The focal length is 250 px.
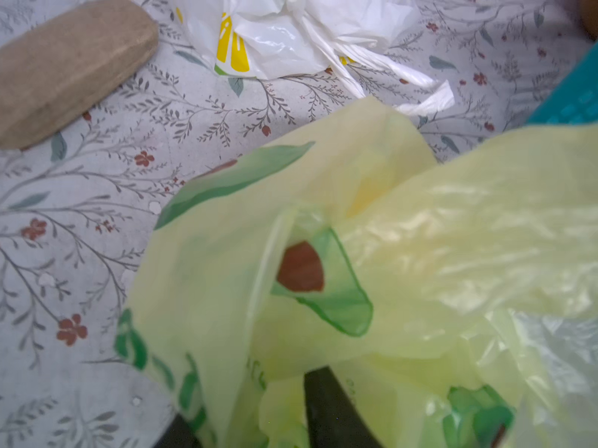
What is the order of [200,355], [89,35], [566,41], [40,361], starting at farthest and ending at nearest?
[566,41] > [89,35] > [40,361] > [200,355]

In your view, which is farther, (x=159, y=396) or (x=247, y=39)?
(x=247, y=39)

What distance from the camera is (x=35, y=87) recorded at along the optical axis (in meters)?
0.156

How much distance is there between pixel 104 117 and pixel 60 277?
12.4 cm

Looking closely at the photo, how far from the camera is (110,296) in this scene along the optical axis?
0.159 metres

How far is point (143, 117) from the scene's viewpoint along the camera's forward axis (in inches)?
7.86

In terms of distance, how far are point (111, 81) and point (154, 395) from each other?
22.5cm

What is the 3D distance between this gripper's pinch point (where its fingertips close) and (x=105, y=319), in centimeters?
13.3

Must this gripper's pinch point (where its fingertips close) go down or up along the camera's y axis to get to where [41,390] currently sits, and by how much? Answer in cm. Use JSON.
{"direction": "down", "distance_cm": 4.6}

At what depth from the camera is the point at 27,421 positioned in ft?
0.433

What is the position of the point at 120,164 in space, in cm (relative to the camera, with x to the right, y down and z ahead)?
(-14.2, -4.4, 18.5)

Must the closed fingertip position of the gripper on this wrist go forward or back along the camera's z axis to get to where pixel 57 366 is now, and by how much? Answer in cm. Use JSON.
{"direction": "forward", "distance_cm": 4.7}

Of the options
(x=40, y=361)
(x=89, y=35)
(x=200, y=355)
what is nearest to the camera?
(x=200, y=355)

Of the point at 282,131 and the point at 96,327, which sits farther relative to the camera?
the point at 282,131

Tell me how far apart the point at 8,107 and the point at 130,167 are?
0.080 meters

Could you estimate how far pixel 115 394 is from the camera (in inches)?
5.70

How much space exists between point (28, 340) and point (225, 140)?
0.614 ft

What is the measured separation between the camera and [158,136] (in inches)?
7.78

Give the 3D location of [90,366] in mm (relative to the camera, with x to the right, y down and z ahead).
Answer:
(-132, 85, 146)

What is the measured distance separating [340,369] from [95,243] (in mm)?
180

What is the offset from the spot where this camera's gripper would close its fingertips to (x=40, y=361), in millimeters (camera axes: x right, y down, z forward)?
(-152, 32, 46)

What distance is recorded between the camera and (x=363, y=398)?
0.313ft

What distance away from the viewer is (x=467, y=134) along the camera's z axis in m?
0.259

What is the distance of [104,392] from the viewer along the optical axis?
0.144 meters

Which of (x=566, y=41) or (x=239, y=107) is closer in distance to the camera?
(x=239, y=107)

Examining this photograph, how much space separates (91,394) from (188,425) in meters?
0.140

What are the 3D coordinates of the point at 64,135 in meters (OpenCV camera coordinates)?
(-0.190, -0.067, 0.182)
